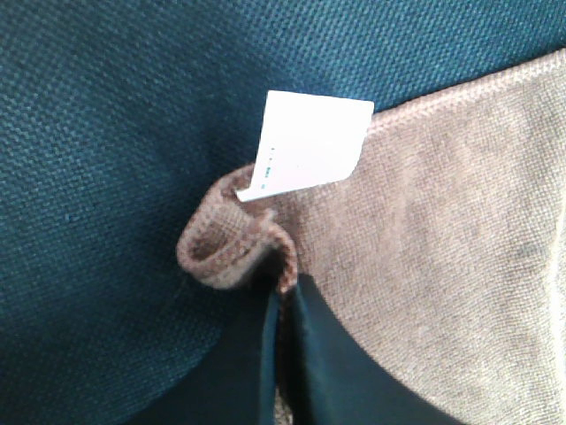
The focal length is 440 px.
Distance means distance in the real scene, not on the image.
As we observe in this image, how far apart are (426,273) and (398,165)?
33mm

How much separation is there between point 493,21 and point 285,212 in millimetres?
83

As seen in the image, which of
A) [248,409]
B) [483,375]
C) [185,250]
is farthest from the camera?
[483,375]

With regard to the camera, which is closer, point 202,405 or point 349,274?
point 202,405

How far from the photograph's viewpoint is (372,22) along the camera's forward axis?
0.118 metres

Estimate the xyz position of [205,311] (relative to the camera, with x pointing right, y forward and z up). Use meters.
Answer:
(-0.019, 0.113, -0.030)

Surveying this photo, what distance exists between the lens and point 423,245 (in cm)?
12.8

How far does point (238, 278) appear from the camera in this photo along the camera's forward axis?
10.7 centimetres

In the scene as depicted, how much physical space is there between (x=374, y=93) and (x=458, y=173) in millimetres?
36

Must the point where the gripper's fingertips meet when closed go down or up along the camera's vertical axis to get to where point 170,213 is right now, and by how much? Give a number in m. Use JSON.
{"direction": "up", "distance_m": 0.027}

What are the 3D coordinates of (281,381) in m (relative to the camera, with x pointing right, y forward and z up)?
(0.000, 0.104, -0.044)

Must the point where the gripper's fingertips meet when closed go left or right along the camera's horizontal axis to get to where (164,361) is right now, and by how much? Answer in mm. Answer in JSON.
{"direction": "left", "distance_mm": 29}

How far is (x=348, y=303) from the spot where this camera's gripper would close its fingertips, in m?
0.019

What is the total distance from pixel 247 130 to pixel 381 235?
0.048 meters

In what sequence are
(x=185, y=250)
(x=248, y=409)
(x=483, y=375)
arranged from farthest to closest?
(x=483, y=375) → (x=185, y=250) → (x=248, y=409)

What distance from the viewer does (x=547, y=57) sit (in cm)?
13.3

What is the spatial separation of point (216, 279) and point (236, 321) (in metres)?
0.014

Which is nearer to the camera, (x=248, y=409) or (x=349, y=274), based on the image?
(x=248, y=409)

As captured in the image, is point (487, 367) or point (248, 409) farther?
point (487, 367)

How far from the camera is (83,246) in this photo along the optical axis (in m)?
0.104

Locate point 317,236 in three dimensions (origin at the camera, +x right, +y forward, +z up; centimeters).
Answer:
(1.0, 11.6, -1.2)

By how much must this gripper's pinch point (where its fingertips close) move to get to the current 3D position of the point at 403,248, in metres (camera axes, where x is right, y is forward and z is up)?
(0.035, 0.005, 0.016)

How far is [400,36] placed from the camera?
12.1 centimetres

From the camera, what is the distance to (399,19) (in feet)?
0.394

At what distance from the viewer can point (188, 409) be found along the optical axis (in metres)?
0.062

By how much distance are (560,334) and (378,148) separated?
8.8cm

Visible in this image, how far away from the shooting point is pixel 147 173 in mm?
106
